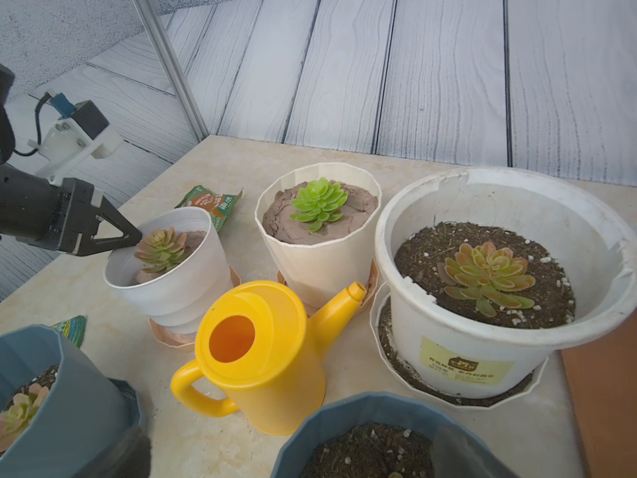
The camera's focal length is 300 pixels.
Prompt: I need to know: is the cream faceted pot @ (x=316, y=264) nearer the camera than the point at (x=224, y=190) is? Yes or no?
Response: yes

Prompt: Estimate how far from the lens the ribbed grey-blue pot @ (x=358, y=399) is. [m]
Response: 0.180 m

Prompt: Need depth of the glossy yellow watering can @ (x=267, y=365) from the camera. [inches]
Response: 8.2 in

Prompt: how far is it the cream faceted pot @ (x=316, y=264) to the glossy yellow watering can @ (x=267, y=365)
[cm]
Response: 10.7 cm

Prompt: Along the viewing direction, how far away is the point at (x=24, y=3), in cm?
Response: 50.7 cm

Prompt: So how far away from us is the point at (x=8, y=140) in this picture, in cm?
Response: 22.5 cm

